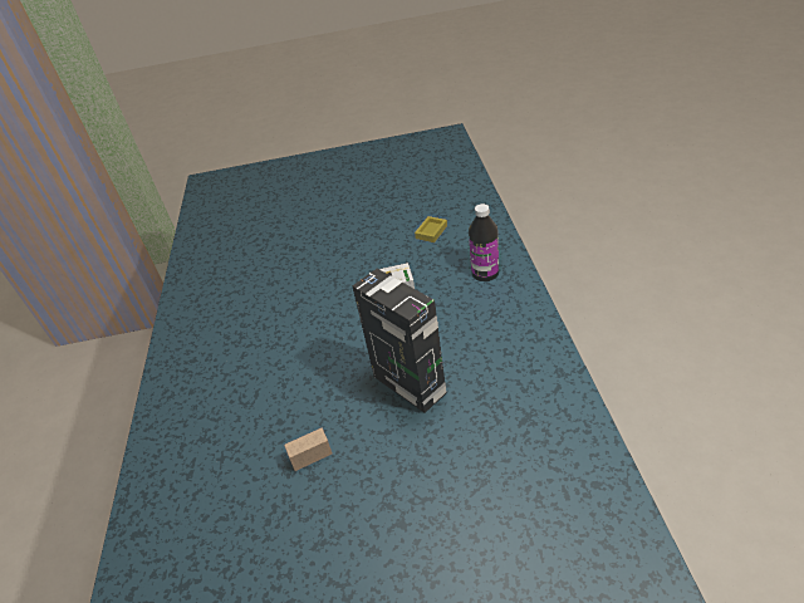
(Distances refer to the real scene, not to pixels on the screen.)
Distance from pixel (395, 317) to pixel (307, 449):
28.9 centimeters
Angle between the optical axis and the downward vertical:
49°
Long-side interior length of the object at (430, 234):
6.3 centimeters
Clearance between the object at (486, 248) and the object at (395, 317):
29.8 centimeters
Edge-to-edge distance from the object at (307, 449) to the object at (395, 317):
16.5 centimeters
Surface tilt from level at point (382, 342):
90°
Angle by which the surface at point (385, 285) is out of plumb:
90°
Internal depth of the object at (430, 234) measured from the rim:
1.2 centimeters
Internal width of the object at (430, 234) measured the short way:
4.1 centimeters
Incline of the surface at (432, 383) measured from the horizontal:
90°
